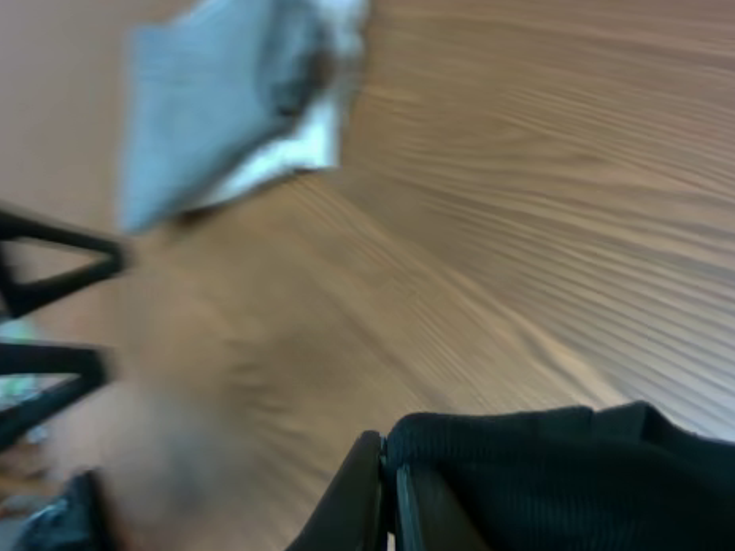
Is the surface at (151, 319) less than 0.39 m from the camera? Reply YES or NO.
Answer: NO.
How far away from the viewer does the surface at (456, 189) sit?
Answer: ~0.406 m.
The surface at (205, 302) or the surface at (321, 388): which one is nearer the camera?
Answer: The surface at (321, 388).
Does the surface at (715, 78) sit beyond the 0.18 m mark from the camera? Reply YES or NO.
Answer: YES.
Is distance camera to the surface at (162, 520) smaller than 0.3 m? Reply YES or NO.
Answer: NO.
